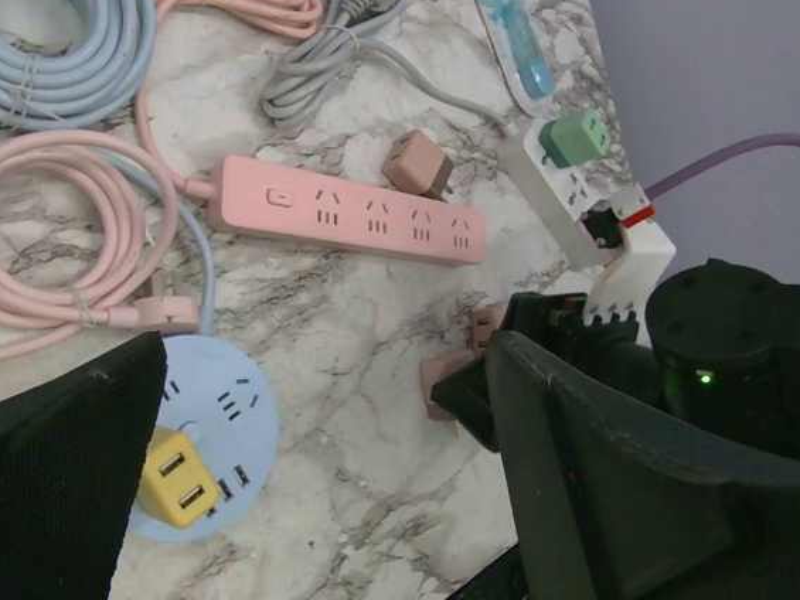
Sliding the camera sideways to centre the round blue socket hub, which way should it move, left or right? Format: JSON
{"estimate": "left"}
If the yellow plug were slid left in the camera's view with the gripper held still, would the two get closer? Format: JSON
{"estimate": "no"}
